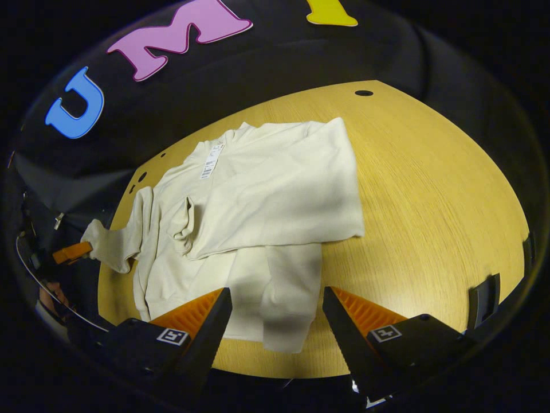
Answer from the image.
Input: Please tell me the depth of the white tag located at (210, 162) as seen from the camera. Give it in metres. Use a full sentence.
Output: Along the camera's viewing axis, the white tag located at (210, 162) is 0.407 meters out.
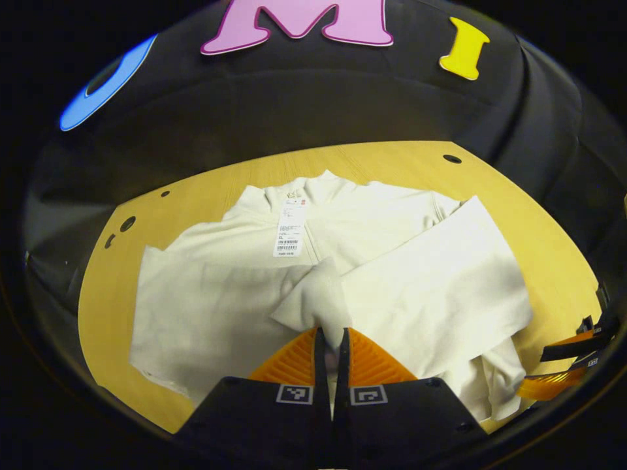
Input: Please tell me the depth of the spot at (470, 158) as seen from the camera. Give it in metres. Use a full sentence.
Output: Along the camera's viewing axis, the spot at (470, 158) is 0.466 meters out.
